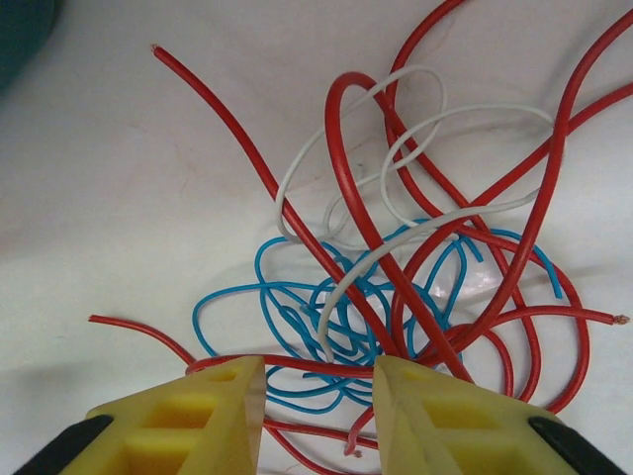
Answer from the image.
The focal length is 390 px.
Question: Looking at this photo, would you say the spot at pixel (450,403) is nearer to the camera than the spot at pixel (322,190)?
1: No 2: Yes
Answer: 2: Yes

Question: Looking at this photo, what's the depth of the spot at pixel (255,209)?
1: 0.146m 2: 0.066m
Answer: 1: 0.146m

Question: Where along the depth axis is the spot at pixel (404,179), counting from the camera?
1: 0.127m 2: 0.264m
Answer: 1: 0.127m

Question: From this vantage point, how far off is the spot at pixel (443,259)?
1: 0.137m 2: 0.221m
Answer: 1: 0.137m

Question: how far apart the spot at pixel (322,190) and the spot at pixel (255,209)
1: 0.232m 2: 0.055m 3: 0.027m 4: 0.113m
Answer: 3: 0.027m

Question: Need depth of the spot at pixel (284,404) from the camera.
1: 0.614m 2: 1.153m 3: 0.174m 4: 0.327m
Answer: 3: 0.174m

